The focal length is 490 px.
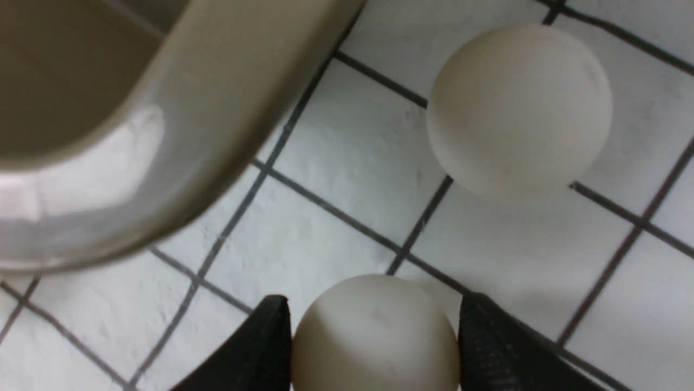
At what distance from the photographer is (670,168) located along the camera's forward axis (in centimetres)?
12.5

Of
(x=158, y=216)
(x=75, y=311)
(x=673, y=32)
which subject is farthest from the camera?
(x=75, y=311)

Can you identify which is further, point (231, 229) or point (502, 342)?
point (231, 229)

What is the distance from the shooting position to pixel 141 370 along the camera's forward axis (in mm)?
147

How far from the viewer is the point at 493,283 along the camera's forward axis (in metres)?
0.132

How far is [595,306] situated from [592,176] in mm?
33

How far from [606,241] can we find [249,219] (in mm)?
97

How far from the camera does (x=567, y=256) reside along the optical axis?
0.129m

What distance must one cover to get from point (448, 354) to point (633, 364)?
0.058m

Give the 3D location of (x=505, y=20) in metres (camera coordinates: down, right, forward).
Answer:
(-0.049, 0.039, 0.132)

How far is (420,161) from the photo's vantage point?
0.135 meters

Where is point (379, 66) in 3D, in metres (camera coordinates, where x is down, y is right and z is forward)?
(-0.038, 0.006, 0.137)

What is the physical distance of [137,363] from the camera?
0.483 ft

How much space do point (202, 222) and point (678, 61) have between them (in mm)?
135

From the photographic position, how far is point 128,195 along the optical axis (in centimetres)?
5.3

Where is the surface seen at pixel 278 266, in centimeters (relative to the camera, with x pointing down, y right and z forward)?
(1.8, -2.3, 14.1)

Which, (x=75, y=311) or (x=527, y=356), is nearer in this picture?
(x=527, y=356)

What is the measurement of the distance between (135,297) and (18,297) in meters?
0.040

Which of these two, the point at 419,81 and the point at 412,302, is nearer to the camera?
the point at 412,302

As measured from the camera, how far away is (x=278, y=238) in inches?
5.54

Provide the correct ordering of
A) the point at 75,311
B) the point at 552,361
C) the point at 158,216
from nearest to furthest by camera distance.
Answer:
the point at 158,216 < the point at 552,361 < the point at 75,311

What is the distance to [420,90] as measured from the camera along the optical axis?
0.442ft

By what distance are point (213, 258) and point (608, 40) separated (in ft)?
0.402
